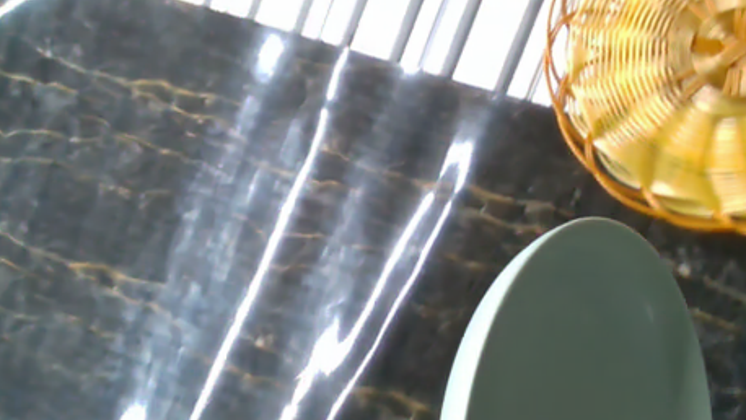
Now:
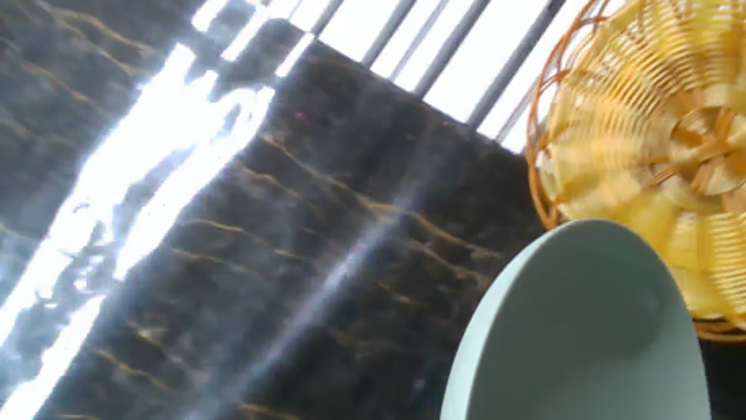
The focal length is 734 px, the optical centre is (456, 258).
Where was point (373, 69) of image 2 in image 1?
[402, 62]
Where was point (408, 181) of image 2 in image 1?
[452, 155]
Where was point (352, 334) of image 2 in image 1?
[432, 306]
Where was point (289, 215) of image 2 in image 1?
[356, 212]
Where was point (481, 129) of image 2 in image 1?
[510, 92]
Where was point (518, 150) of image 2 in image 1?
[548, 103]
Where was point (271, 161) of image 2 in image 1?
[332, 168]
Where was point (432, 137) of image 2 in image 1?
[467, 110]
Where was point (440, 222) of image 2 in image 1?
[490, 186]
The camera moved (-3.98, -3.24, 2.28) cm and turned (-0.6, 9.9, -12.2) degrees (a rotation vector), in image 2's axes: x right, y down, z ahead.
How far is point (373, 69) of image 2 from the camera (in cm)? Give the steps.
In image 1: (402, 62)
Lens distortion: small
With the camera's turn undone = (402, 62) rotated by (0.6, -9.9, 12.2) degrees = (317, 28)
Disparity in x = 317 - 373 = -56 px
Pixels from centre = 317 - 456 = -139 px
Depth = (focal length * move right - pixels from centre * move ahead) / disparity = (734 * (-3.98) - (-139) * 2.28) / (-56) = (-2921.32 - (-316.92)) / (-56) = -2604.4 / (-56) = 46.5 cm
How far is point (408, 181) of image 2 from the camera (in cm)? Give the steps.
In image 1: (452, 155)
Lens distortion: small
With the camera's turn undone = (452, 155) rotated by (0.6, -9.9, 12.2) degrees = (348, 134)
Disparity in x = 348 - 408 = -60 px
Pixels from centre = 348 - 456 = -108 px
Depth = (focal length * move right - pixels from centre * move ahead) / disparity = (734 * (-3.98) - (-108) * 2.28) / (-60) = (-2921.32 - (-246.24)) / (-60) = -2675.08 / (-60) = 44.6 cm
